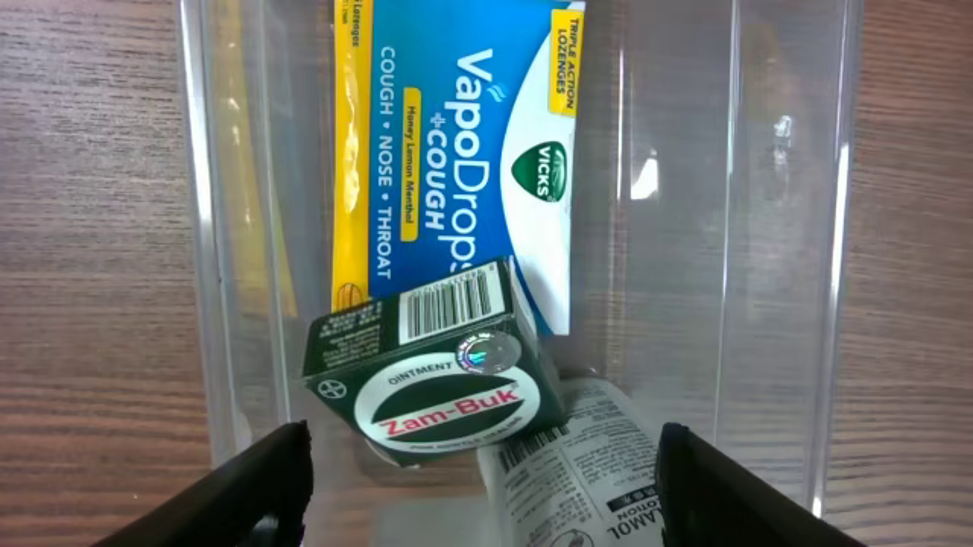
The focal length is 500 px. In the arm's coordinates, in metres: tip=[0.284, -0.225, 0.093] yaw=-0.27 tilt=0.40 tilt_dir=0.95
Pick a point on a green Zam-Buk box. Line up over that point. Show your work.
Green Zam-Buk box: at (431, 369)
Where the gripper would land: (464, 389)
Offset right in the image ~ -0.009 m
Offset up in the image ~ 0.006 m
Image right, in the arm's axes = (cos(yaw), sin(yaw)) = (cos(-0.27), sin(-0.27)) = (0.964, -0.267)
Image up, in the arm's axes = (-sin(yaw), cos(yaw)) = (0.267, 0.964)
Move = offset right * image right + offset up * image up = -0.009 * (0.964, -0.267) + 0.006 * (0.267, 0.964) = (-0.007, 0.008) m
New position = tip + move = (0.284, -0.225) + (-0.007, 0.008) = (0.277, -0.217) m
Distance to move = sqrt((-0.007)**2 + 0.008**2) = 0.011 m
Lined up already (within 0.02 m)? 0.011 < 0.02, so yes
